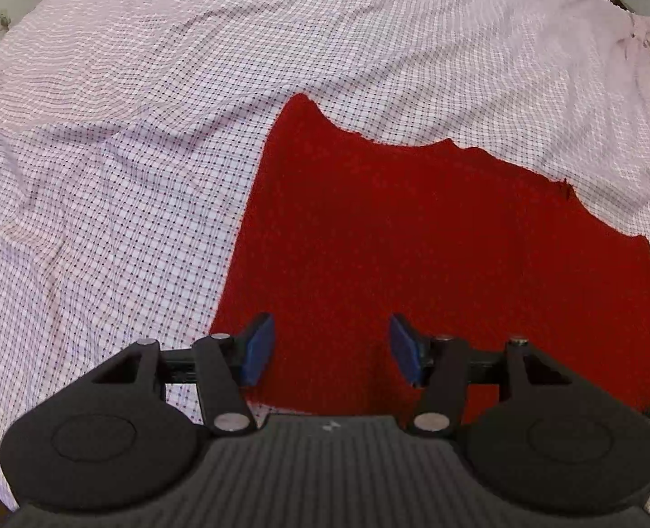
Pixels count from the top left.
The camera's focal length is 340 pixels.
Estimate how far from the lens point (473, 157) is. Roughly 27.6cm.
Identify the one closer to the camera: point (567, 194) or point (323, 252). That would be point (323, 252).
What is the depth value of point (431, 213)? Depth: 24.6cm.
